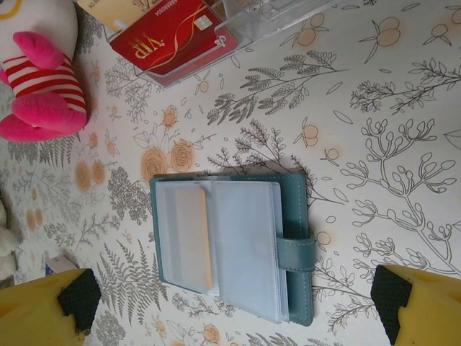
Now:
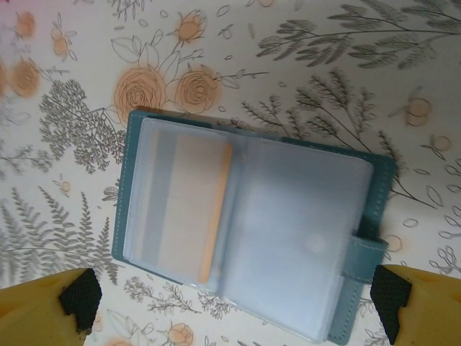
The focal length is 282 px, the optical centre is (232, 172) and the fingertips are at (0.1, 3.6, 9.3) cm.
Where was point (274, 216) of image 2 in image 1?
[234, 233]
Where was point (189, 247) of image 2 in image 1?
[196, 265]
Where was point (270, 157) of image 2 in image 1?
[223, 192]
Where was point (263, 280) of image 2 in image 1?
[240, 281]
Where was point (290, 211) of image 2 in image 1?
[241, 228]
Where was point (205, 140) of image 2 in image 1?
[189, 189]
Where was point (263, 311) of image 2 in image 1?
[245, 305]
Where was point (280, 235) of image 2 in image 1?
[240, 246]
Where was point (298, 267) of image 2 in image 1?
[255, 267]
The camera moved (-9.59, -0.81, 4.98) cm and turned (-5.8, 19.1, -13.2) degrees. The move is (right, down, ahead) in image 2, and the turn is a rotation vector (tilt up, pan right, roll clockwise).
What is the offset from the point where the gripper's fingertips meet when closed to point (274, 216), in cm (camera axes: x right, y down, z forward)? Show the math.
In image 1: (234, 233)
Lens distortion: small
With the camera's turn undone = (234, 233) rotated by (5.8, -19.1, 13.2) degrees = (126, 194)
Disparity in x = 126 - 274 = -148 px
Pixels from centre = 126 - 232 = -106 px
Depth = (focal length * move right - pixels from centre * move ahead) / disparity = (282 * (-9.59) - (-106) * 4.98) / (-148) = (-2704.38 - (-527.88)) / (-148) = -2176.5 / (-148) = 14.7 cm
Right of the camera = (x - centre x) * depth / focal length = (274 - 232) * 14.7 / 282 = 2.2 cm
Down from the camera = (y - centre y) * depth / focal length = (216 - 172) * 14.7 / 282 = 2.3 cm
Offset = (right, down, depth) - fingertips = (2.2, 2.3, 14.7) - (0.1, 3.6, 9.3) = (2.1, -1.3, 5.4) cm
Would the fingertips close on that exact spot? no
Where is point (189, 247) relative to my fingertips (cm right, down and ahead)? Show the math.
In image 1: (196, 265)
Lens distortion: small
With the camera's turn undone = (196, 265) rotated by (5.8, -19.1, 13.2) degrees = (76, 220)
Disparity in x = 76 - 189 = -113 px
Pixels from centre = 76 - 232 = -156 px
Depth = (focal length * move right - pixels from centre * move ahead) / disparity = (282 * (-9.59) - (-156) * 4.98) / (-113) = (-2704.38 - (-776.88)) / (-113) = -1927.5 / (-113) = 17.1 cm
Right of the camera = (x - centre x) * depth / focal length = (189 - 232) * 17.1 / 282 = -2.6 cm
Down from the camera = (y - centre y) * depth / focal length = (247 - 172) * 17.1 / 282 = 4.5 cm
Offset = (right, down, depth) - fingertips = (-2.6, 4.5, 17.1) - (0.1, 3.6, 9.3) = (-2.7, 0.9, 7.8) cm
Would the fingertips close on that exact spot? no
